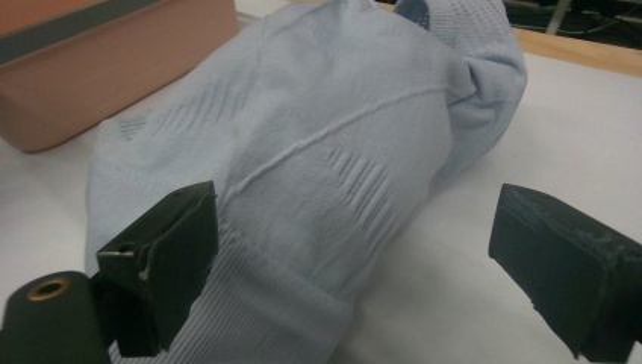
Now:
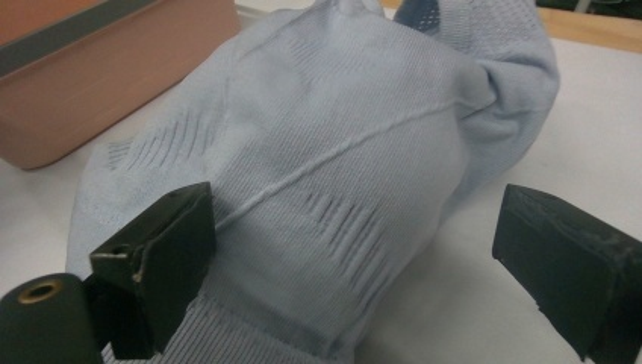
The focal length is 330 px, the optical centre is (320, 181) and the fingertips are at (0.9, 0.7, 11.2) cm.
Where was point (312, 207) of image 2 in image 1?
[334, 162]
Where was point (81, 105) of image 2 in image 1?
[87, 91]
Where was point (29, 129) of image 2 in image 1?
[37, 111]
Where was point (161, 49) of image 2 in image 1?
[165, 45]
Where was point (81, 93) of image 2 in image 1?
[89, 80]
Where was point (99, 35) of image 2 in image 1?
[110, 27]
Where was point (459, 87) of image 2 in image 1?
[449, 74]
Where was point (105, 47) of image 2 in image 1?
[115, 38]
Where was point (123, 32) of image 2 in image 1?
[133, 26]
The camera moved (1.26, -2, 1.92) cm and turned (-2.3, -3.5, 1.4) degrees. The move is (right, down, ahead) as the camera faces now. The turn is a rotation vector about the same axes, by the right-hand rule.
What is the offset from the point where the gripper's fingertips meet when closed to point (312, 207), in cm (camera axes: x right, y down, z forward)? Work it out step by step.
Match in image 1: (334, 162)
Lens distortion: small
With the camera's turn undone = (334, 162) rotated by (2.3, 3.5, -1.4) degrees = (354, 148)
Shift in y = 148 - 207 = -59 px
Pixels from centre = 148 - 181 = -33 px
Depth = (focal length * move down - pixels from centre * move ahead) / shift = (330 * (-2) - (-33) * 1.92) / (-59) = (-660 - (-63.36)) / (-59) = -596.64 / (-59) = 10.1 cm
Right of the camera = (x - centre x) * depth / focal length = (312 - 320) * 10.1 / 330 = -0.2 cm
Down from the camera = (y - centre y) * depth / focal length = (207 - 181) * 10.1 / 330 = 0.8 cm
Offset = (right, down, depth) - fingertips = (-0.2, 0.8, 10.1) - (0.9, 0.7, 11.2) = (-1.1, 0.1, -1.1) cm
Would closing now pinch that exact spot? yes
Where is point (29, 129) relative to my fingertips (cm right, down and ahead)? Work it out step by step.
Match in image 1: (37, 111)
Lens distortion: small
With the camera's turn undone = (37, 111) rotated by (2.3, 3.5, -1.4) degrees = (66, 107)
Shift in x = 66 - 29 = 37 px
Pixels from centre = 66 - 320 = -254 px
Depth = (focal length * move right - pixels from centre * move ahead) / shift = (330 * 1.26 - (-254) * 1.92) / 37 = (415.8 - (-487.68)) / 37 = 903.48 / 37 = 24.4 cm
Right of the camera: about -21.7 cm
Down from the camera: about -3.9 cm
Offset = (right, down, depth) - fingertips = (-21.7, -3.9, 24.4) - (0.9, 0.7, 11.2) = (-22.6, -4.6, 13.2) cm
Would closing now pinch that exact spot? no
